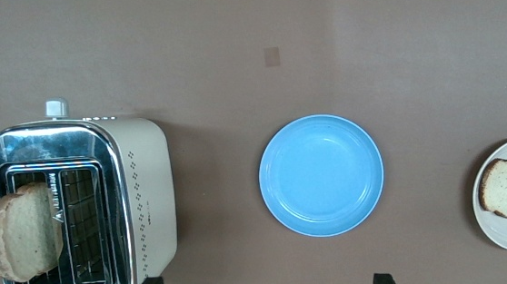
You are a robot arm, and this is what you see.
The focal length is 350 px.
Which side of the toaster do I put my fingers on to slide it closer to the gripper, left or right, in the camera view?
Left.

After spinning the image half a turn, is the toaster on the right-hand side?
Yes.

